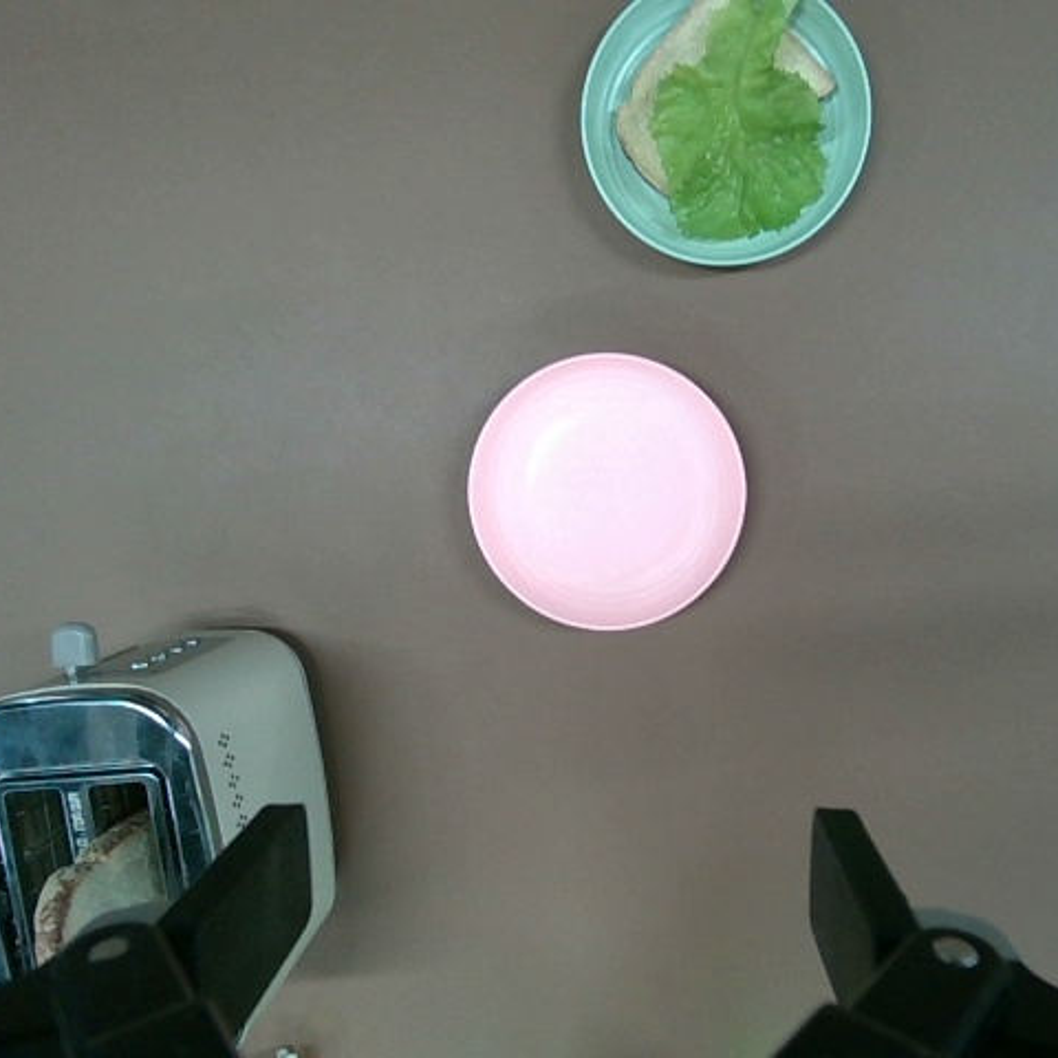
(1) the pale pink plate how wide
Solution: 0.204 metres
